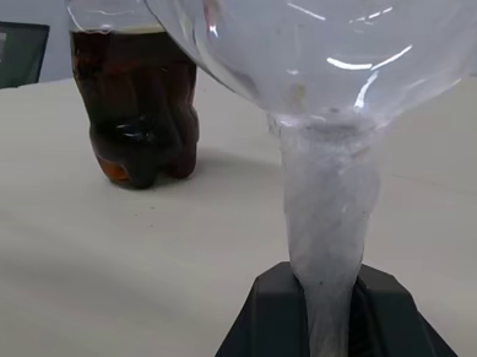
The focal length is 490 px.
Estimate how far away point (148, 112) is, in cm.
26.9
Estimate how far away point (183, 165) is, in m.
0.30
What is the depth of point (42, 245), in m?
0.24
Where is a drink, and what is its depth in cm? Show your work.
Location: (134, 76)
Edge pixels: (87, 110), (191, 105)
Size in pixels = √((191 - 87)² + (110 - 105)²) = 104 px
Physical size ≈ 5.8 cm
Distance from the camera = focal length · physical size / size in pixels = 490 · 5.8 / 104 = 27.3 cm
